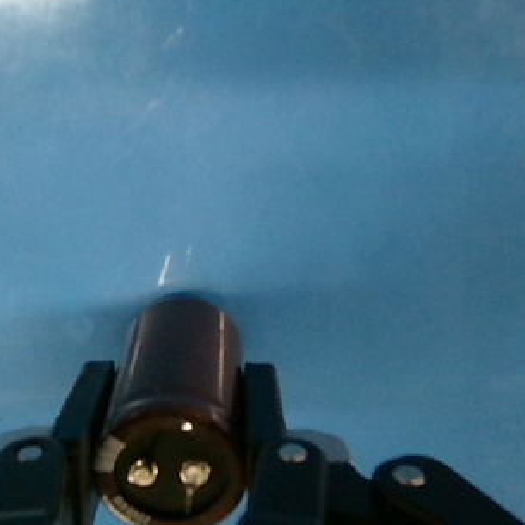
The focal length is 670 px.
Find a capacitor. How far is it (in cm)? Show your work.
Position in the image: (172, 413)
Opposite edges: (109, 414), (241, 414)
Span in the image = 241 - 109 = 132 px
Real span: about 2.6 cm
Depth = focal length * real span / span in the image = 670 * 2.6 / 132 = 13.2 cm
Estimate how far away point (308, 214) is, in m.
0.164
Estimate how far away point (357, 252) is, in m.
0.167
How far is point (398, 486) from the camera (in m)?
0.107
